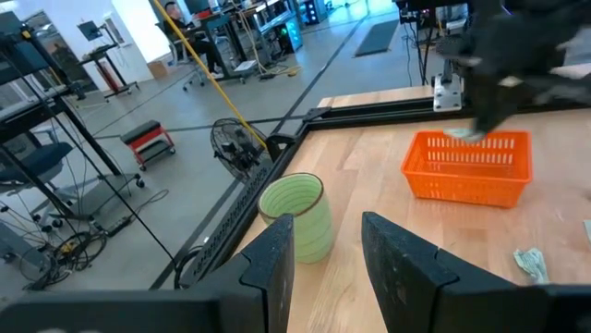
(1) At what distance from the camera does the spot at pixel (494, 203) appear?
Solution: 38.3 centimeters
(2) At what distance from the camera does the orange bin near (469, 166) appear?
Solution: 46.6 centimeters
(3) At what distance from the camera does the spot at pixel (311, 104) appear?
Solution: 330.9 centimeters
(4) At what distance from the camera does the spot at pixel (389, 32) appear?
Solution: 460.5 centimeters
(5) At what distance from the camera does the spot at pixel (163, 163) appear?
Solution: 316.2 centimeters
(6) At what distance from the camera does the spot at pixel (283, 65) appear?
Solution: 494.4 centimeters
